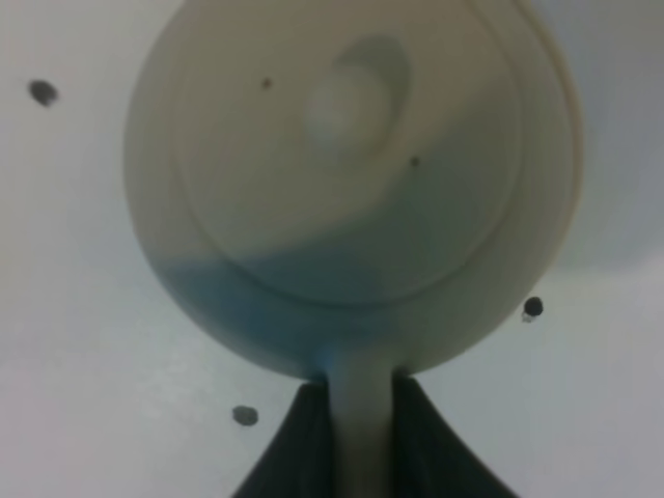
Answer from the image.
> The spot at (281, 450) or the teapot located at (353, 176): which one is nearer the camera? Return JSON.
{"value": "spot at (281, 450)"}
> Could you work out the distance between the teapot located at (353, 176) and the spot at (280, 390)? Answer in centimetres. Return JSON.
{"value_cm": 6.9}
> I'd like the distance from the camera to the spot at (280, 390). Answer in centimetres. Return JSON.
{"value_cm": 18.7}
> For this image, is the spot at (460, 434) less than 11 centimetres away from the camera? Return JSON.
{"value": false}
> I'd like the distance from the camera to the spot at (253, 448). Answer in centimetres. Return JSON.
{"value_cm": 19.1}
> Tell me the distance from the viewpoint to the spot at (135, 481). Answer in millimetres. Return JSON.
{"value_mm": 195}
